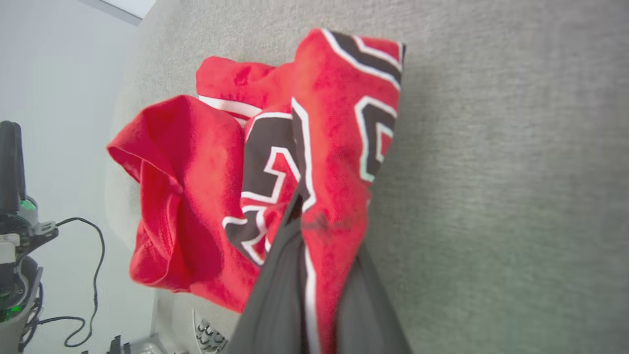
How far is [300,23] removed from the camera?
16.7cm

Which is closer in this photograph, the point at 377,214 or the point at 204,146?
the point at 377,214

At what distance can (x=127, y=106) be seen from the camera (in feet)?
1.26

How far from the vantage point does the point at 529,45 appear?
0.09 meters

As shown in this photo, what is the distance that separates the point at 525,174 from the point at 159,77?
385 mm

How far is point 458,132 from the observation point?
0.10 metres

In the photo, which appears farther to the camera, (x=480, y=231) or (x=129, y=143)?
(x=129, y=143)

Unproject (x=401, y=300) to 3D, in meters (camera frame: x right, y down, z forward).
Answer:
(0.044, 0.063, 0.117)

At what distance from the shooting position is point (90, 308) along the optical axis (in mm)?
837

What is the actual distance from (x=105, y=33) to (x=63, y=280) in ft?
2.79

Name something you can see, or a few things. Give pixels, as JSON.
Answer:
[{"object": "black cable", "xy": [96, 288]}, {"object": "garment", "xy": [324, 162]}]

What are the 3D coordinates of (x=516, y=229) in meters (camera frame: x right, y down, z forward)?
(0.080, 0.022, 0.092)

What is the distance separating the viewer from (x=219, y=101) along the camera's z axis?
6.72 inches

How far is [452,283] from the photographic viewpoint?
104 mm

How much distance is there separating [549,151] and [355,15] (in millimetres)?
120

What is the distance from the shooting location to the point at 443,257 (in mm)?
106

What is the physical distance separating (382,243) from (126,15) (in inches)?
43.88

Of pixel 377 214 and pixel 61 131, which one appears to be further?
pixel 61 131
